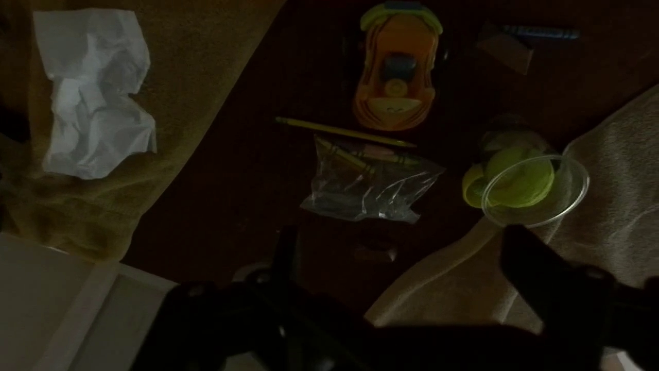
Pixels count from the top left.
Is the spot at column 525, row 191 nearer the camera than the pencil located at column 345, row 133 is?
yes
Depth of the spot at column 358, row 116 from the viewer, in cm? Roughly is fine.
Relative to the camera, the spot at column 358, row 116 sits at a depth of 38 cm.
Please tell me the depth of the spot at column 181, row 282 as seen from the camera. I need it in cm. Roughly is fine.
The spot at column 181, row 282 is at a depth of 67 cm.
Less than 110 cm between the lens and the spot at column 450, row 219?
yes
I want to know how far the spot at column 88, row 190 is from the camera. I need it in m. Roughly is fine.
From the viewpoint of this photo, the spot at column 88, row 190 is 0.51 m away.
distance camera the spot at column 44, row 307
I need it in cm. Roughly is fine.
Relative to the camera, the spot at column 44, row 307 sits at a depth of 175 cm.
